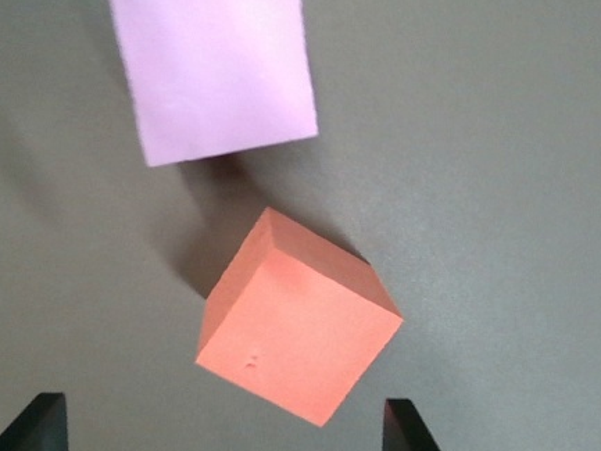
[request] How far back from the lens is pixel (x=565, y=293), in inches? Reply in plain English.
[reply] Looking through the camera, pixel (x=565, y=293) is about 11.3 inches away.
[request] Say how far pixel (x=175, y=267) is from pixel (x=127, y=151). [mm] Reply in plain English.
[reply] As the crow flies, pixel (x=175, y=267) to pixel (x=127, y=151) is 60 millimeters.
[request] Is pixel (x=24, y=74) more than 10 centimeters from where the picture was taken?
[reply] Yes.
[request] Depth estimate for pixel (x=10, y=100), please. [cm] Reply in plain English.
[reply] From where the picture was taken, pixel (x=10, y=100) is about 22.9 centimeters away.
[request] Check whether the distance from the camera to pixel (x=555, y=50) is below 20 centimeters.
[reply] No.
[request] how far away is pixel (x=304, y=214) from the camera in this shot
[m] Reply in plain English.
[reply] From where the picture was taken, pixel (x=304, y=214) is about 0.259 meters away.
